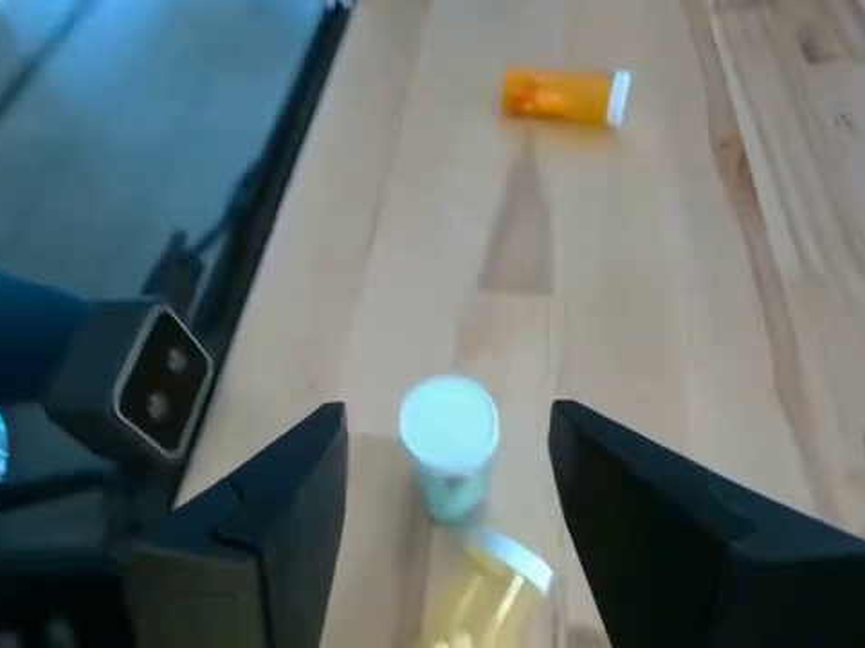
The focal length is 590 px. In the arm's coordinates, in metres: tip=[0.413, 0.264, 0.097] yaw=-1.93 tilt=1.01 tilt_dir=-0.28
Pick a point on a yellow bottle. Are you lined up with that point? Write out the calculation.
Yellow bottle: pixel (480, 585)
Spot straight below the gripper: (470, 551)
Offset right in the picture: about 0.002 m
Offset up in the picture: about -0.008 m
Picture right, in the arm's axes = (cos(yaw), sin(yaw)) = (cos(-1.93), sin(-1.93)) = (-0.352, -0.936)
Picture up, in the arm's axes = (-sin(yaw), cos(yaw)) = (0.936, -0.352)
Move = offset right * picture right + offset up * picture up = 0.002 * (-0.352, -0.936) + (-0.008) * (0.936, -0.352) = (-0.008, 0.001) m
New position = tip + move = (0.413, 0.264) + (-0.008, 0.001) = (0.405, 0.265) m
Length of the move = sqrt((-0.008)^2 + 0.001^2) = 0.008 m
Lined up (within 0.02 m)? 0.008 < 0.02, so yes
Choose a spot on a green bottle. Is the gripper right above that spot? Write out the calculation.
Green bottle: pixel (449, 441)
Spot straight below the gripper: (470, 551)
Offset right in the picture: about -0.003 m
Offset up in the picture: about 0.017 m
Picture right, in the arm's axes = (cos(yaw), sin(yaw)) = (cos(-1.93), sin(-1.93)) = (-0.352, -0.936)
Picture up, in the arm's axes = (-sin(yaw), cos(yaw)) = (0.936, -0.352)
Move = offset right * picture right + offset up * picture up = -0.003 * (-0.352, -0.936) + 0.017 * (0.936, -0.352) = (0.017, -0.003) m
New position = tip + move = (0.413, 0.264) + (0.017, -0.003) = (0.430, 0.261) m
Length of the move = sqrt(0.017^2 + (-0.003)^2) = 0.017 m
Lined up (within 0.02 m)? 0.017 < 0.02, so yes
